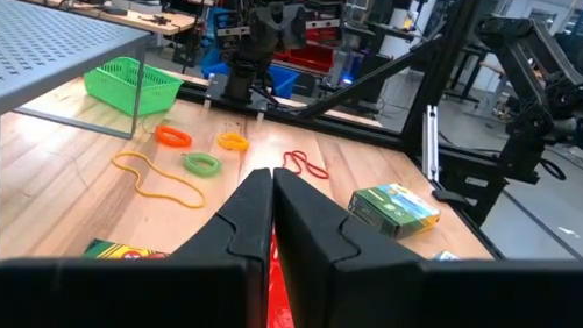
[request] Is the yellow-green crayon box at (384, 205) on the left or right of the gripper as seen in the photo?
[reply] I'm going with right.
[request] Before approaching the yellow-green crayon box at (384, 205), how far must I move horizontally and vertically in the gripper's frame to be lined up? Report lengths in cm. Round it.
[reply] Move the gripper 17 cm right and 21 cm down.
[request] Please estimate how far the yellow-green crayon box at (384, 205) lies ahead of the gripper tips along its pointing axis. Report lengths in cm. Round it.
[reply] 31 cm forward.
